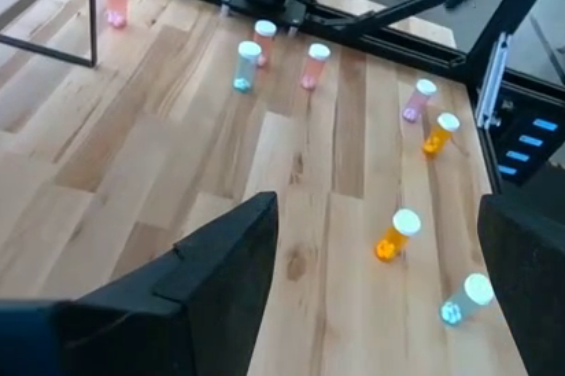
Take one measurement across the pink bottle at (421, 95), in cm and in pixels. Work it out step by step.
Actual span ≈ 6.7 cm
Edges: (409, 121), (429, 81)
Apparent span = √((429 − 409)² + (121 − 81)²) = 45 px
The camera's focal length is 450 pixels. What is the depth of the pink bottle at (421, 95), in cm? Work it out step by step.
Distance from the camera = focal length × actual span / apparent span = 450 × 6.7 / 45 = 67.0 cm
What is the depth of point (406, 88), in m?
0.70
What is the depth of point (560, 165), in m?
2.14
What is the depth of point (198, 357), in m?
0.06
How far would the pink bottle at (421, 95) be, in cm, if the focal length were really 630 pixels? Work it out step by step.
Distance from the camera = focal length × actual span / apparent span = 630 × 6.7 / 45 = 93.8 cm
